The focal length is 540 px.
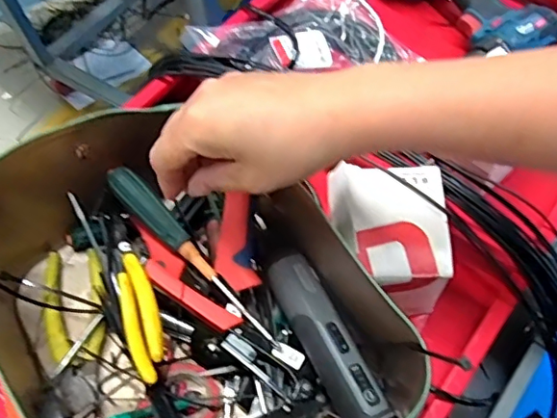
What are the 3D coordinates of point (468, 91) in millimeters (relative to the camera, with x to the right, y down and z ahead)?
(102, -62, 280)

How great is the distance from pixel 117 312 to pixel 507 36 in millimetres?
470

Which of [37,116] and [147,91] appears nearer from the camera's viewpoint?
[147,91]

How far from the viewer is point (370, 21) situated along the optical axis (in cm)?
62.6

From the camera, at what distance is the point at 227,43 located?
1.924ft

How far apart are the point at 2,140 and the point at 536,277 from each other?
1.673 meters

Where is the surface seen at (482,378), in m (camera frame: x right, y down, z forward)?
(0.196, 0.163, 0.502)

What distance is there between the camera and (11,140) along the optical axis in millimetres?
1721

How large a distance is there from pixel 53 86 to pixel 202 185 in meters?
1.570

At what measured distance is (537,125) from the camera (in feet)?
0.900

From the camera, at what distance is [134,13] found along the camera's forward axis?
1.866 metres

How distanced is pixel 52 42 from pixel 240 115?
1.726 metres

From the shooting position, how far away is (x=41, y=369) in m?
0.437

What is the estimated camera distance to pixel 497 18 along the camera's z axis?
58.2 centimetres

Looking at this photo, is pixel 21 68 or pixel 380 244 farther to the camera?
pixel 21 68

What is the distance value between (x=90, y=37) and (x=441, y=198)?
1.693 m

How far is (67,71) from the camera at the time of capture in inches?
62.90

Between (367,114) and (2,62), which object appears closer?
(367,114)

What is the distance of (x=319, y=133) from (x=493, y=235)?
22.5 centimetres

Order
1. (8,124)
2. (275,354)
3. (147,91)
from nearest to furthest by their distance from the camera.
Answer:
(275,354) → (147,91) → (8,124)

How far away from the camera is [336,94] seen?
0.297 m

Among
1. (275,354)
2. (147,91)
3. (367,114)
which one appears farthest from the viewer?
(147,91)

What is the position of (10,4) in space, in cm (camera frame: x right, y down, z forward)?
(-69.1, -53.0, 146.7)
